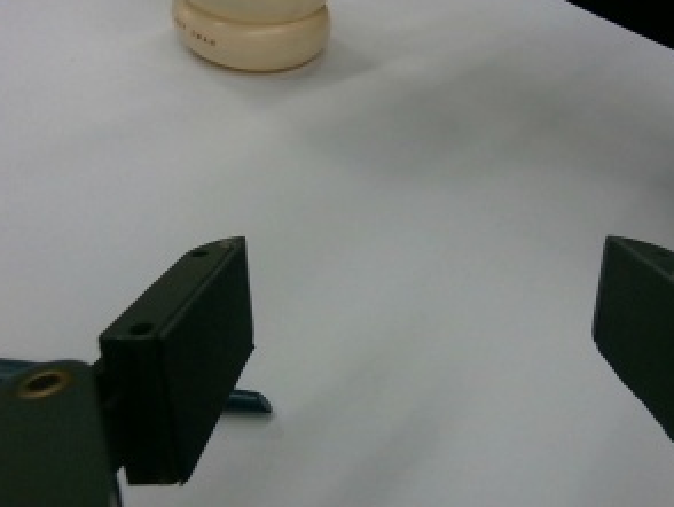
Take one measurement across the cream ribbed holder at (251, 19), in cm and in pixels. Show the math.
Real size: about 9.3 cm
Edge pixels: (173, 13), (326, 13)
Size in pixels = 326 - 173 = 153 px
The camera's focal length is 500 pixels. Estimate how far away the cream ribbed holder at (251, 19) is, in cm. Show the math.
Distance = focal length * real size / size in pixels = 500 * 9.3 / 153 = 30.4 cm
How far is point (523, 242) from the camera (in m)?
0.253
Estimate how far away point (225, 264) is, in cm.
8.9
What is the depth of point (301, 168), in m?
0.263
